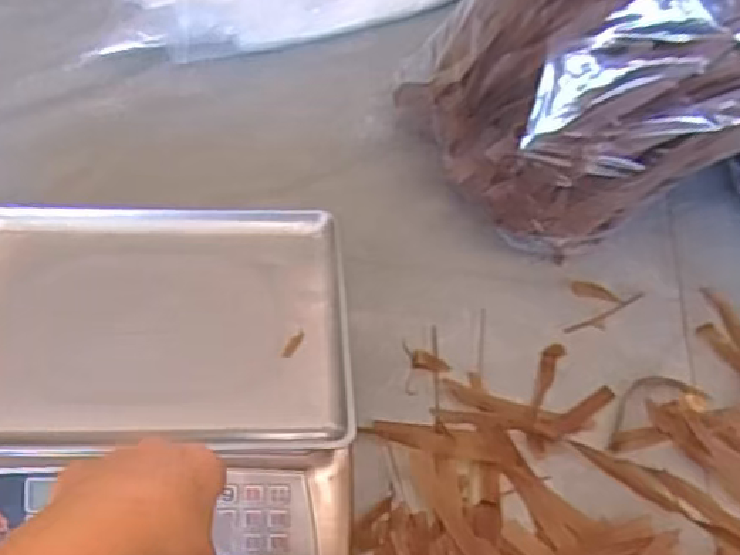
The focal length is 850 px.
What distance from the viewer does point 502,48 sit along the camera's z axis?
83.6 cm

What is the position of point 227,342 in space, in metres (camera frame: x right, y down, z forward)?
(-0.120, 0.055, 0.706)

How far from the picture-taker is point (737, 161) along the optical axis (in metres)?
0.931

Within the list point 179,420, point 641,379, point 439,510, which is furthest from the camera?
point 641,379

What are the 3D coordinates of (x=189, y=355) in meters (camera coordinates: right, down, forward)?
(-0.151, 0.065, 0.695)

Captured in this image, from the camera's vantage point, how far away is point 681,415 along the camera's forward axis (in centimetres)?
80.7

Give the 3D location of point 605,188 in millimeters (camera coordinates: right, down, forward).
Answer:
(224, -84, 854)

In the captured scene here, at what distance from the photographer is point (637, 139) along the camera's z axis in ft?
2.685

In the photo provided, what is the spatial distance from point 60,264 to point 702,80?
57.3 cm

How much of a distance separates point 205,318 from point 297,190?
262mm

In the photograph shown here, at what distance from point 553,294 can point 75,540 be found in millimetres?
684

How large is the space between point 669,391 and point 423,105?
37.6 cm

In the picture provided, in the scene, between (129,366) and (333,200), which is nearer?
(129,366)

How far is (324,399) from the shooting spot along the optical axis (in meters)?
0.671

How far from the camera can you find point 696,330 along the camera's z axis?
2.910ft

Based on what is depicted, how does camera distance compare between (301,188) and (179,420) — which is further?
(301,188)

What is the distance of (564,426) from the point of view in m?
0.802

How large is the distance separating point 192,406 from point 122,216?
0.195 m

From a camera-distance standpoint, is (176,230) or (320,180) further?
(320,180)

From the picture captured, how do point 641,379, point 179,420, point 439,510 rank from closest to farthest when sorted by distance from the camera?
1. point 179,420
2. point 439,510
3. point 641,379

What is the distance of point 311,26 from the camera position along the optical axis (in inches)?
40.72

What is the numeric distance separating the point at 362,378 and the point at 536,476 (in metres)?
0.180

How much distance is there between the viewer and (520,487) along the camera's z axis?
755mm
